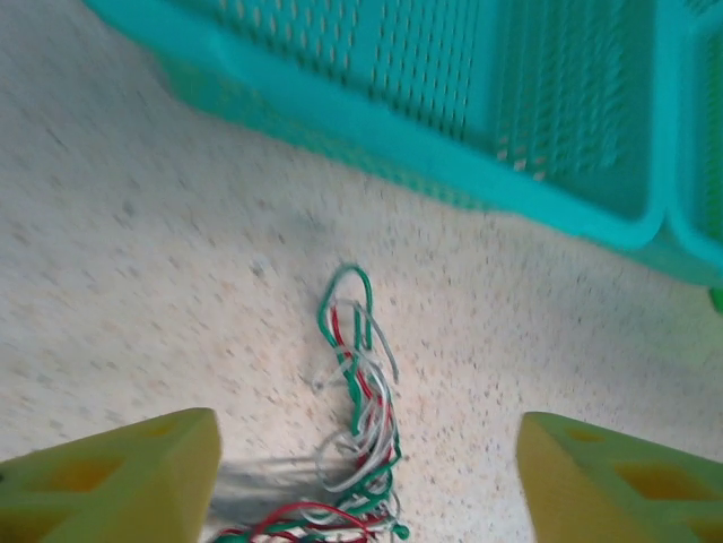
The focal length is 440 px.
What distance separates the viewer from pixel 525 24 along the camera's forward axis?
29.5cm

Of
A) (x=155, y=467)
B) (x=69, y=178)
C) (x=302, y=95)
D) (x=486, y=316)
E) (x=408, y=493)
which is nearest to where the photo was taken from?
(x=155, y=467)

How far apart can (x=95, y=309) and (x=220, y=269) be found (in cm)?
5.5

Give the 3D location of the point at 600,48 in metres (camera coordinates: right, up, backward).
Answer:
(0.138, 0.128, -0.250)

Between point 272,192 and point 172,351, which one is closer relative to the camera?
point 172,351

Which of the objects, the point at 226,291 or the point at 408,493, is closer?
the point at 226,291

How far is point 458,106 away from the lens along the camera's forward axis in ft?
0.96

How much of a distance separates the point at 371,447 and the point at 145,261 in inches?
5.93

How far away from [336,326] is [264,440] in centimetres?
6.6

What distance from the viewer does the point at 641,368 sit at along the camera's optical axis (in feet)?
1.22

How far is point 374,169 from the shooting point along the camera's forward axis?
0.25 m

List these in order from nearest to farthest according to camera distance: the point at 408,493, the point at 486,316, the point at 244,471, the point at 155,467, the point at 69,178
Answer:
the point at 155,467 < the point at 69,178 < the point at 244,471 < the point at 408,493 < the point at 486,316

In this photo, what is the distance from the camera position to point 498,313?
0.30 m

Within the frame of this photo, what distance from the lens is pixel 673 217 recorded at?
22.2 centimetres

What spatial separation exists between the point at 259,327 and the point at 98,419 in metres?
0.08

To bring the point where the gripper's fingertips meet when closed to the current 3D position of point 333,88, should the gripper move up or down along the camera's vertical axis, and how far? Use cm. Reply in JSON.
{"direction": "up", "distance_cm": 8.9}

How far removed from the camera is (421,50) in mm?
282

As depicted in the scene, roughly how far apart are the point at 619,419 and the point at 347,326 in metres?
0.26

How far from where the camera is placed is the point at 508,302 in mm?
304

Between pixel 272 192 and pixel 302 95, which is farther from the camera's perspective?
pixel 272 192

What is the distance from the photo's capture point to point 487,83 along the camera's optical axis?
30.5 cm

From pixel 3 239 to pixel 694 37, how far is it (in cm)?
61.1

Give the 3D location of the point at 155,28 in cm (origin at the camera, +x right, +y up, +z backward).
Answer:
(-5.2, 6.0, -10.9)

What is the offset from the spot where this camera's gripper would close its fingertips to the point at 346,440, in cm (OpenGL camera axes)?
(-0.9, -5.7, -14.2)

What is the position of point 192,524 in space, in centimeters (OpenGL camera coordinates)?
(-3.2, -4.8, -8.3)

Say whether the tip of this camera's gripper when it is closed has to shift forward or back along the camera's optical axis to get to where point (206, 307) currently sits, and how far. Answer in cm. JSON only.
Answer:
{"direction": "forward", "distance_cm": 11.4}

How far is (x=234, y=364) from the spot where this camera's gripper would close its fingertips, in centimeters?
13.4
